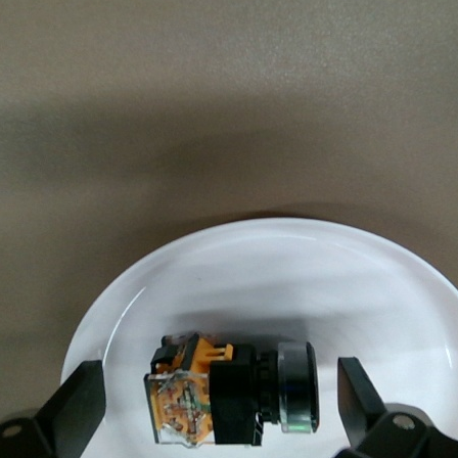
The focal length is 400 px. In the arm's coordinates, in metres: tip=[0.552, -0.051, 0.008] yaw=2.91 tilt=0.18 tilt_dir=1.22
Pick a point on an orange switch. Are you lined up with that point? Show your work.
Orange switch: at (229, 392)
Where the gripper would land: (220, 365)
Error right in the picture ≈ 0.005 m
Error up in the picture ≈ -0.002 m
Picture right, in the arm's axes = (cos(yaw), sin(yaw)) = (cos(2.91), sin(2.91)) = (-0.973, 0.230)
Picture up, in the arm's axes = (-sin(yaw), cos(yaw)) = (-0.230, -0.973)
Move = error right × picture right + error up × picture up = 0.005 × (-0.973, 0.230) + (-0.002) × (-0.230, -0.973) = (-0.004, 0.003) m
Target = tip + move = (0.552, -0.051) + (-0.004, 0.003) = (0.548, -0.048) m
Length of the move = √((-0.004)² + 0.003²) = 0.005 m
Lined up (within 0.02 m)? 0.005 < 0.02, so yes
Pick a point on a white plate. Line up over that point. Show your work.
White plate: at (326, 271)
Where the gripper would land: (220, 365)
Error right in the picture ≈ 0.045 m
Error up in the picture ≈ 0.036 m
Picture right, in the arm's axes = (cos(yaw), sin(yaw)) = (cos(2.91), sin(2.91)) = (-0.973, 0.230)
Picture up, in the arm's axes = (-sin(yaw), cos(yaw)) = (-0.230, -0.973)
Move = error right × picture right + error up × picture up = 0.045 × (-0.973, 0.230) + 0.036 × (-0.230, -0.973) = (-0.052, -0.025) m
Target = tip + move = (0.552, -0.051) + (-0.052, -0.025) = (0.500, -0.076) m
Length of the move = √((-0.052)² + (-0.025)²) = 0.058 m
Lined up before moving (within 0.02 m)? 0.058 ≥ 0.02, so no
